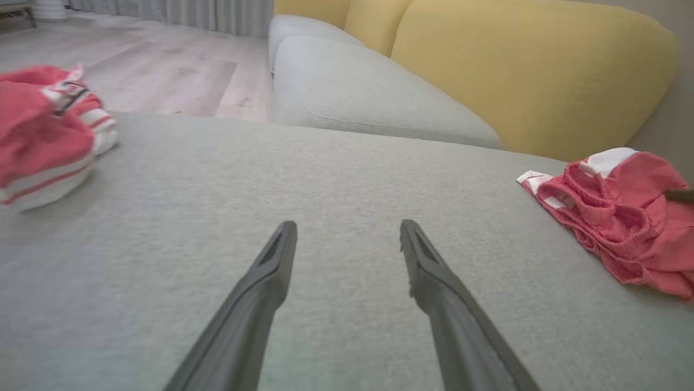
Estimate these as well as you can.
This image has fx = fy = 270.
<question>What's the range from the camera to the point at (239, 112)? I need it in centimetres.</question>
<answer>I'd estimate 126.5 centimetres.</answer>
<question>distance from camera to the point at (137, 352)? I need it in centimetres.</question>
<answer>Around 11.6 centimetres.</answer>
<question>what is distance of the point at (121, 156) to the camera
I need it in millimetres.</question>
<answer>221 millimetres, roughly.</answer>
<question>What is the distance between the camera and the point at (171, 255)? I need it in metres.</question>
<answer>That's 0.155 metres.</answer>
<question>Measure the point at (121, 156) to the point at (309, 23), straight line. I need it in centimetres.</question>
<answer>That's roughly 206.4 centimetres.</answer>
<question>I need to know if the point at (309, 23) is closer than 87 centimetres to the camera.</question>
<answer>no</answer>
